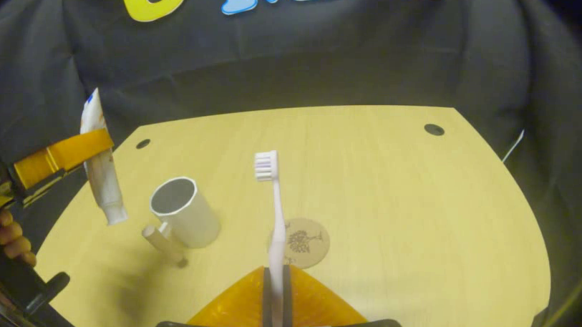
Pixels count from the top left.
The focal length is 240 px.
Along the optical axis, the point at 333,144 is offset behind the toothbrush located at 278,250 by 0.383 m.
In the depth comparison of the coaster located at 306,243 and the point at 349,324, the closer one is the point at 349,324.
The camera sees the cup located at 185,222 at a depth of 0.284 m.
In camera coordinates, the worktop located at 404,211 has a depth of 0.344 m.
The distance between the lens and the point at 202,63 is 0.642 m.
In this image, the depth of the point at 420,170 is roughly 0.417 m.
